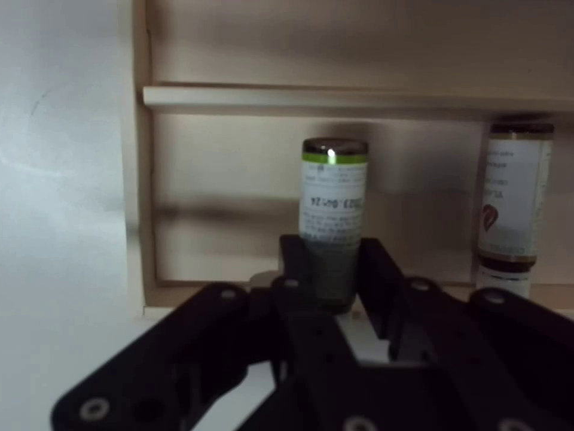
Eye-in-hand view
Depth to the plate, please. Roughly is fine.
This photo doesn't show any plate.

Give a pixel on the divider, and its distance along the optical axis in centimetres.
<346, 103>, 19 centimeters

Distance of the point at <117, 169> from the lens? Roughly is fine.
roughly 19 centimeters

